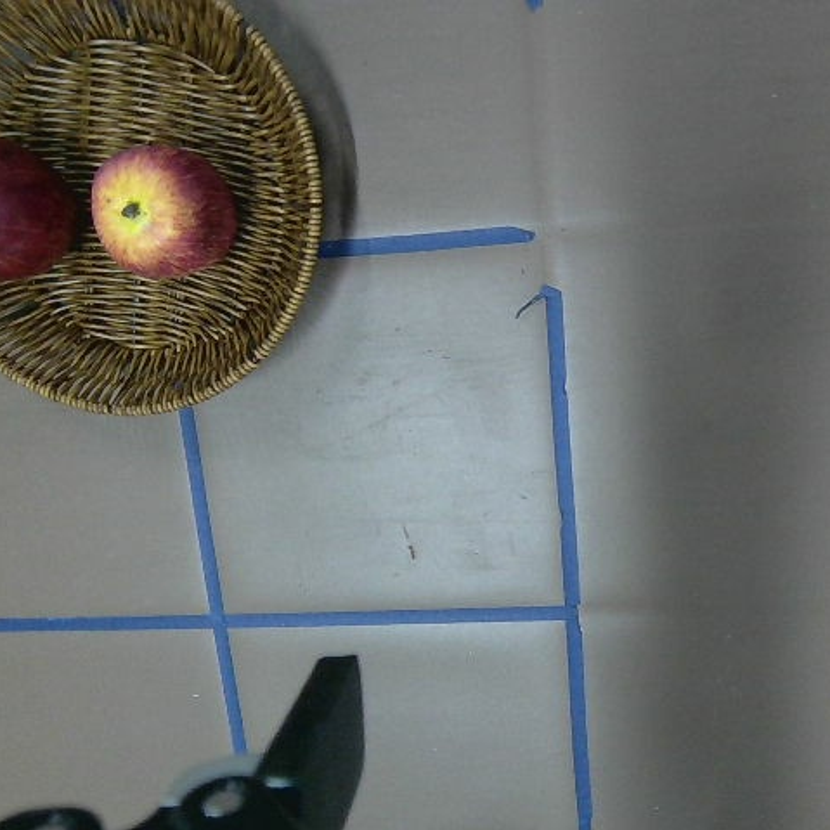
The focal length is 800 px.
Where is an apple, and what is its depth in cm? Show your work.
Location: (163, 207)
Edge pixels: (164, 146), (164, 278)
Size in pixels = 278 - 146 = 132 px
Actual size: about 6.8 cm
Distance = focal length * actual size / size in pixels = 800 * 6.8 / 132 = 41.2 cm
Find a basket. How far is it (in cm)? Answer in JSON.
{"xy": [78, 78], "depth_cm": 46.6}
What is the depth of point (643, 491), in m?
0.490
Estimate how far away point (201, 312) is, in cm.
48.8
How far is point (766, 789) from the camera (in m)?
0.523
